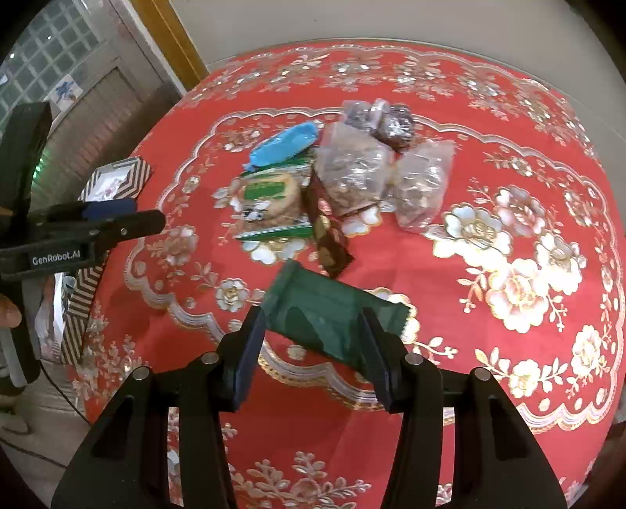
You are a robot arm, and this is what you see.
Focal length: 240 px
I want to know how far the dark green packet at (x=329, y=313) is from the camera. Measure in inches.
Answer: 6
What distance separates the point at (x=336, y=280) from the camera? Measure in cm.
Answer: 16
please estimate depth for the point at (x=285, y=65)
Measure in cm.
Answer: 35
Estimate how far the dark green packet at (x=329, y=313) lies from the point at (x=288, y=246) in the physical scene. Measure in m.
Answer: 0.06
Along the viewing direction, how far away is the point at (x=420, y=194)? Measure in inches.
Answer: 6
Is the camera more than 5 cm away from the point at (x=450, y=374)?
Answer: yep
